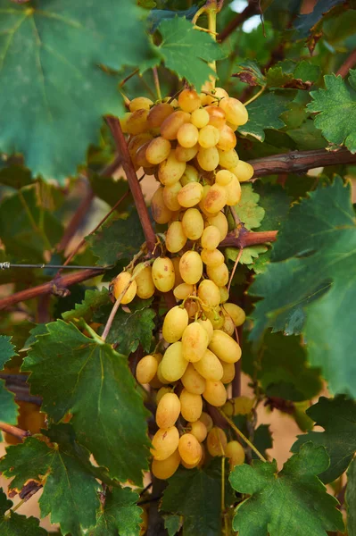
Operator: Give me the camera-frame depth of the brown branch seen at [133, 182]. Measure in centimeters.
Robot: About 67.6 centimeters
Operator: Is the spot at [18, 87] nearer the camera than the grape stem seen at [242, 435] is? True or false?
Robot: True
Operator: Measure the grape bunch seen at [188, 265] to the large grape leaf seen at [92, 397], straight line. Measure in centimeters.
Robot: About 11.6 centimeters
